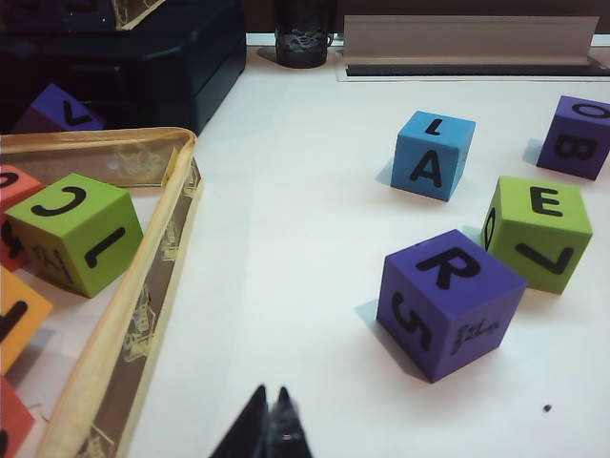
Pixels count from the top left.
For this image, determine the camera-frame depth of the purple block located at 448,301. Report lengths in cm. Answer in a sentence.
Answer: From where the picture was taken, the purple block located at 448,301 is about 20.8 cm away.
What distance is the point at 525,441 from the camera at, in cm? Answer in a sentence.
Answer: From where the picture was taken, the point at 525,441 is about 20.6 cm away.
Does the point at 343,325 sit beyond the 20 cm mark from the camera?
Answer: Yes.
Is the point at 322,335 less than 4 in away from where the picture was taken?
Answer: No.
